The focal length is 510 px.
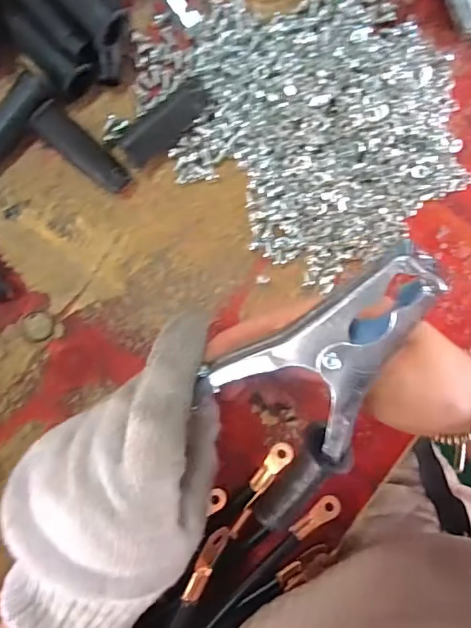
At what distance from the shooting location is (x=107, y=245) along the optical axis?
31.7 cm

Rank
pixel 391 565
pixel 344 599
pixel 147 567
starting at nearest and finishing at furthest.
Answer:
pixel 147 567, pixel 344 599, pixel 391 565

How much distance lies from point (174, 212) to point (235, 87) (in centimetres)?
8.5

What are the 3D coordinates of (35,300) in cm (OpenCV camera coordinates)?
(-12.4, -0.8, 31.2)

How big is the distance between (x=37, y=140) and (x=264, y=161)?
138mm

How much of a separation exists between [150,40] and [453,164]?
0.691ft

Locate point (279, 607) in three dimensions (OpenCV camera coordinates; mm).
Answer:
(21, 141, 242)

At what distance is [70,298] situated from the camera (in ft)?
1.037

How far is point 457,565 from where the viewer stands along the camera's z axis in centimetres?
31.9

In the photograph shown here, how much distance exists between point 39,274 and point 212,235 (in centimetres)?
11.0

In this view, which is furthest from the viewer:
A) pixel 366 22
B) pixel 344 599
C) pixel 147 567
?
pixel 366 22

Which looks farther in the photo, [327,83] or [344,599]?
[327,83]

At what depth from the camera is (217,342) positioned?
215 millimetres

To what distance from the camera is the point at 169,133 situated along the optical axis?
0.307 metres

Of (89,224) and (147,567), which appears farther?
(89,224)

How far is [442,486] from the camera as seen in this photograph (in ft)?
1.391

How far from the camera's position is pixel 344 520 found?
350 millimetres

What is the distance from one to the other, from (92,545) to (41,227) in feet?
0.640

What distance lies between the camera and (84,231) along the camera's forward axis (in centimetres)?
31.4

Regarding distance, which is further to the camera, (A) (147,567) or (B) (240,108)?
(B) (240,108)

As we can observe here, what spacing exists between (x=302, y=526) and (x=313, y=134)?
252mm

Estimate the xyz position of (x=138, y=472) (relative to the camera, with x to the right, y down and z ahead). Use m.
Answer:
(-0.036, 0.060, 0.190)

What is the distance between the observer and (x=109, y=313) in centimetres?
31.9
